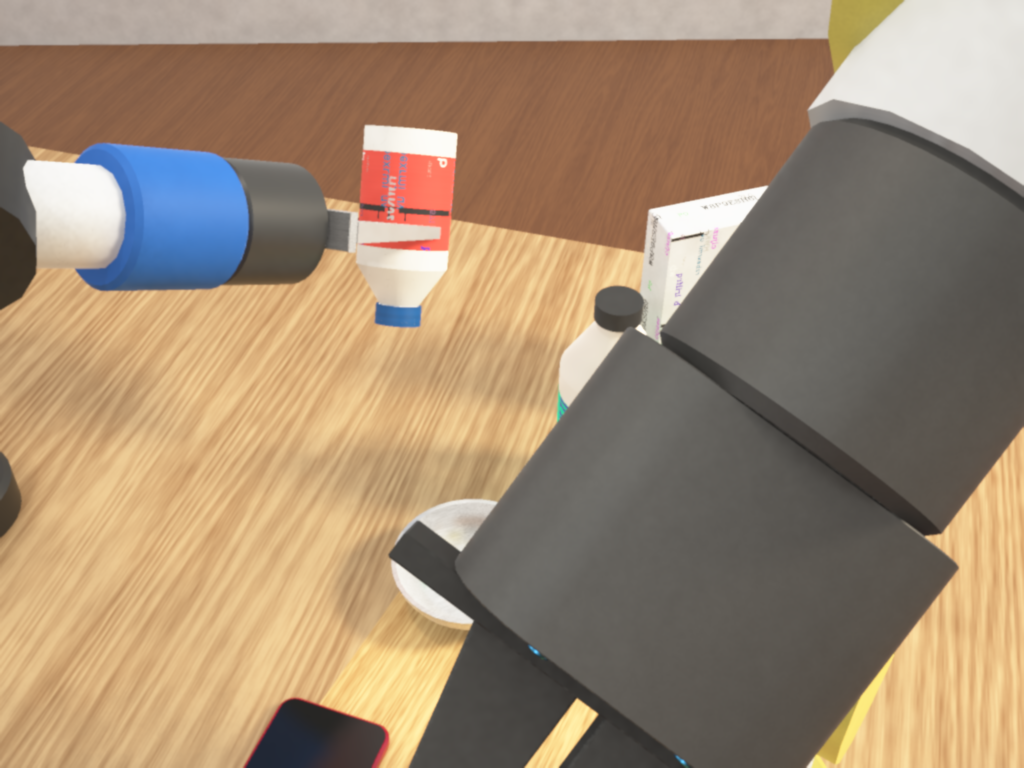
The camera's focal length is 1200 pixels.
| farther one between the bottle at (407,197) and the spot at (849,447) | bottle at (407,197) |
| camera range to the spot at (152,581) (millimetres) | 784 |
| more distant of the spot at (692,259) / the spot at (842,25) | spot at (692,259) |
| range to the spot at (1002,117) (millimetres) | 203 |
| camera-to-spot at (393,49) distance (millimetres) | 3369 |
